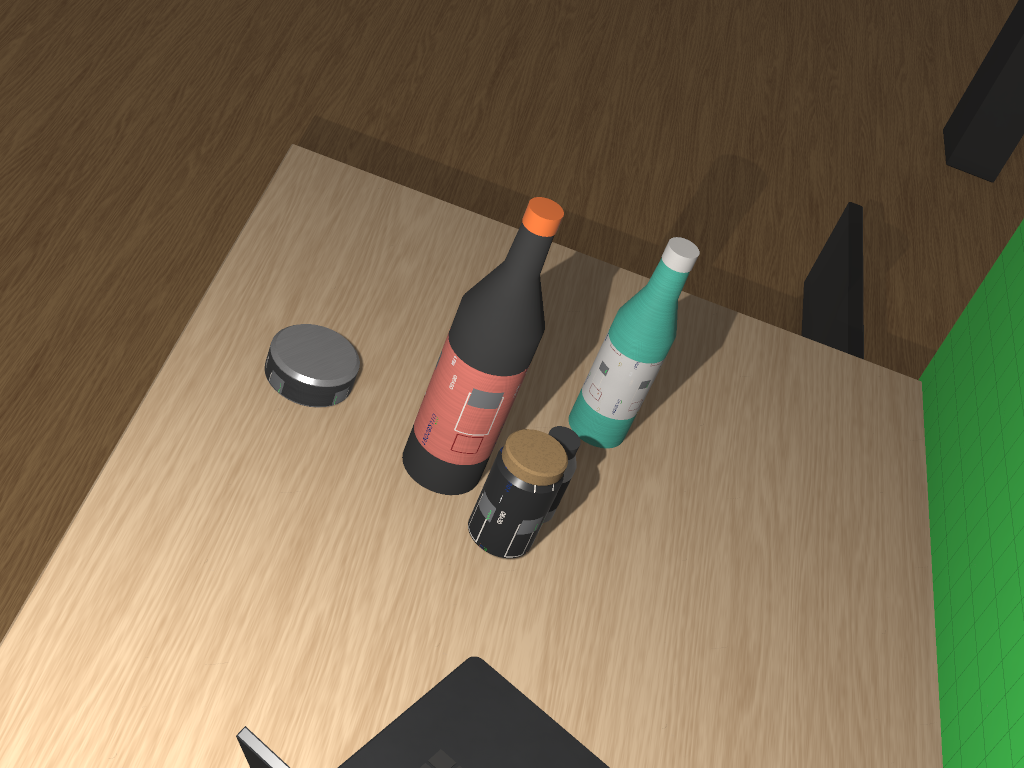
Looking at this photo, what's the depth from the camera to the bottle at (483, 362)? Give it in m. It's about 1.32m away.
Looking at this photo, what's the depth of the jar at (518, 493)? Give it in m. It's about 1.32m away.
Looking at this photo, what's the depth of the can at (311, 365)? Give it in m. It's about 1.44m away.
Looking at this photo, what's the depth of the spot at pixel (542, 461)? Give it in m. It's about 1.32m away.
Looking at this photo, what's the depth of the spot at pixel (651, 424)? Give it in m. It's about 1.59m away.
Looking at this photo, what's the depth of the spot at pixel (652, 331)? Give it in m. It's about 1.44m away.
